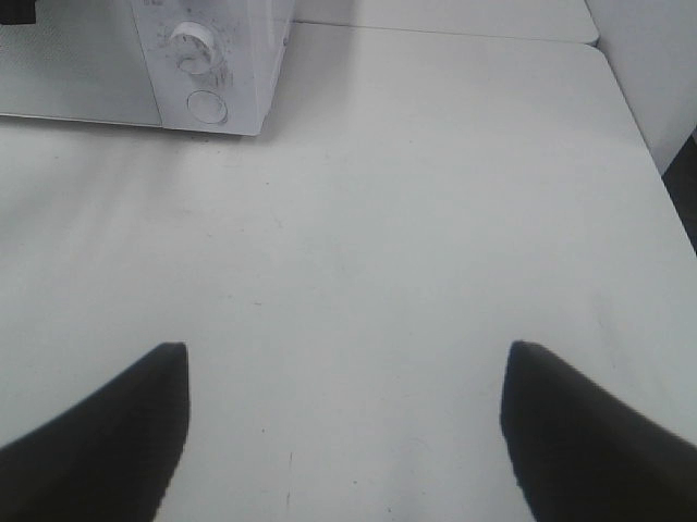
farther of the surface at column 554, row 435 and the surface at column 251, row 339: The surface at column 251, row 339.
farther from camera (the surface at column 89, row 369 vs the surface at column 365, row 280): The surface at column 365, row 280.
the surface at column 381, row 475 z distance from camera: 33.5cm.
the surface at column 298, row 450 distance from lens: 34.2cm.
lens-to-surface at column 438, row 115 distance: 57.6cm.
